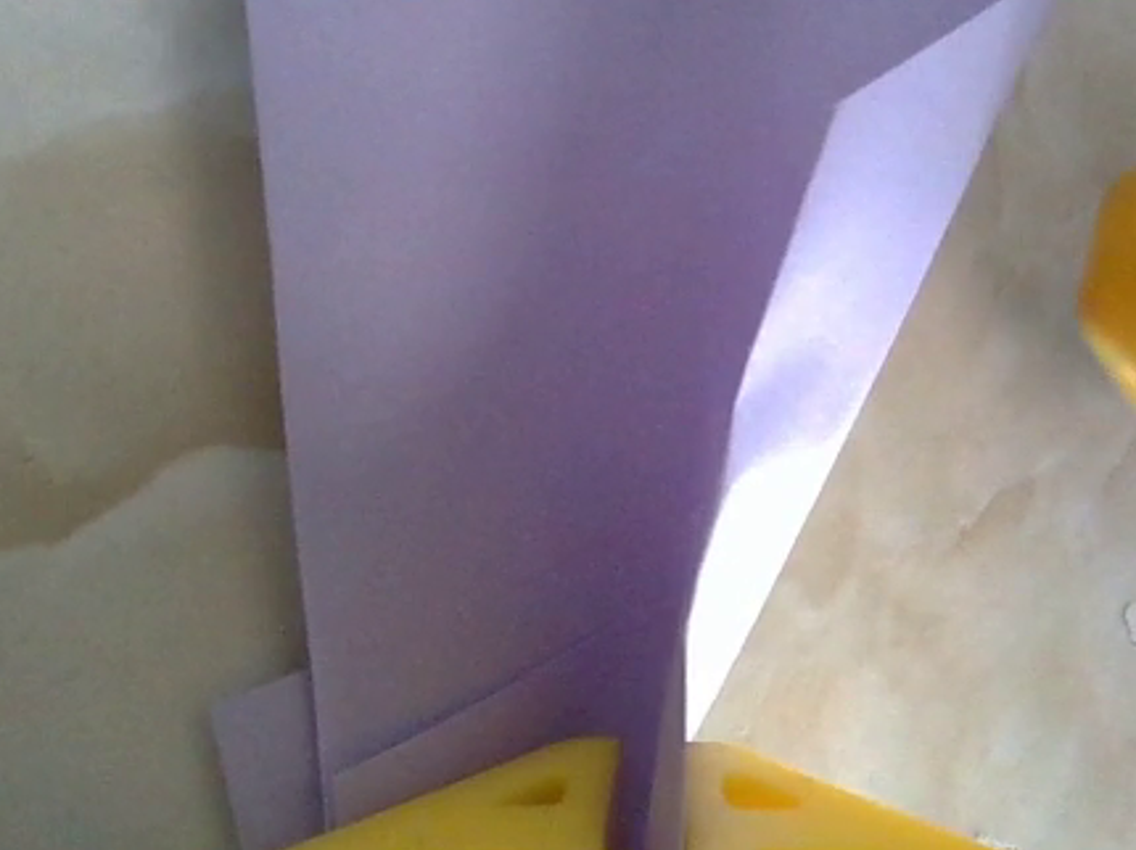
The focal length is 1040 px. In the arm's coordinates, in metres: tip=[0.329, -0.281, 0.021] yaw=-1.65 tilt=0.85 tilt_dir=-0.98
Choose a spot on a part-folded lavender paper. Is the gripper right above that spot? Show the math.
Part-folded lavender paper: at (640, 62)
Spot straight below the gripper: (599, 774)
Offset right in the picture ≈ 0.001 m
Offset up in the picture ≈ 0.067 m
Picture right, in the arm's axes = (cos(yaw), sin(yaw)) = (cos(-1.65), sin(-1.65)) = (-0.079, -0.997)
Picture up, in the arm's axes = (-sin(yaw), cos(yaw)) = (0.997, -0.079)
Move = offset right × picture right + offset up × picture up = 0.001 × (-0.079, -0.997) + 0.067 × (0.997, -0.079) = (0.067, -0.006) m
Target = tip + move = (0.329, -0.281) + (0.067, -0.006) = (0.396, -0.287) m
Length of the move = √(0.067² + (-0.006)²) = 0.067 m
Lined up (within 0.02 m)? 0.067 ≥ 0.02, so no
